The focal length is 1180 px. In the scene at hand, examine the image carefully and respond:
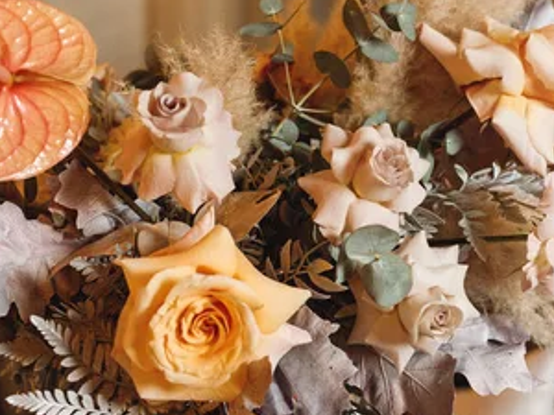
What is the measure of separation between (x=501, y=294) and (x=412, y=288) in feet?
0.30

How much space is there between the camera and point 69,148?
0.67 meters

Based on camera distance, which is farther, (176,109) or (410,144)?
(410,144)

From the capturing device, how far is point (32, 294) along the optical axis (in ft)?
2.27

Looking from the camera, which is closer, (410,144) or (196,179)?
(196,179)

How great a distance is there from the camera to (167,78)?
2.58 ft

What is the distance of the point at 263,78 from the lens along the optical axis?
83cm

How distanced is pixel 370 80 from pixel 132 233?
184 mm

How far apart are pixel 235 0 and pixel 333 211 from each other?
1.74 meters

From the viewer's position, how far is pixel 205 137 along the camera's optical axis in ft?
2.11

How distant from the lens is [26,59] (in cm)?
69

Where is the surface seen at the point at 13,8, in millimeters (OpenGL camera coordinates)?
(-160, 121, -713)

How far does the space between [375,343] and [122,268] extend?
15 cm

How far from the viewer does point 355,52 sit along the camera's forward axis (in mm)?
762

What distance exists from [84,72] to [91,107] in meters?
0.04

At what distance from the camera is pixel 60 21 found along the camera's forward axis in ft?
2.36

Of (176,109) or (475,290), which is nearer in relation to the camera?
(176,109)

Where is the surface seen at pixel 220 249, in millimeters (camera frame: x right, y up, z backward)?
(-31, -23, -642)

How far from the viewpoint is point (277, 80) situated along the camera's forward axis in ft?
2.70

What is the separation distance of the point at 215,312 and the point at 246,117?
0.13 m

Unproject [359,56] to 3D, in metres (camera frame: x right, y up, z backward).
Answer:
(0.05, 0.10, -0.75)
